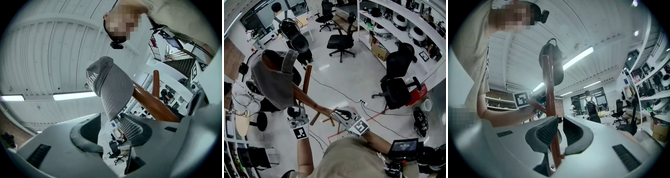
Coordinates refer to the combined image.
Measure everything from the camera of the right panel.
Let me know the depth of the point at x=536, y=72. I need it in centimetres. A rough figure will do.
214cm
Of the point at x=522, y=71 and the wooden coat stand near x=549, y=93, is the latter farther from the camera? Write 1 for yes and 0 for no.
0
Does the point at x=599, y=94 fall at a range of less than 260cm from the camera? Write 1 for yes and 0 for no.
0
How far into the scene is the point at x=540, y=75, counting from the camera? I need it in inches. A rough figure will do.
93in
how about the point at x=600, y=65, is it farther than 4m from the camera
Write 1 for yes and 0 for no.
0
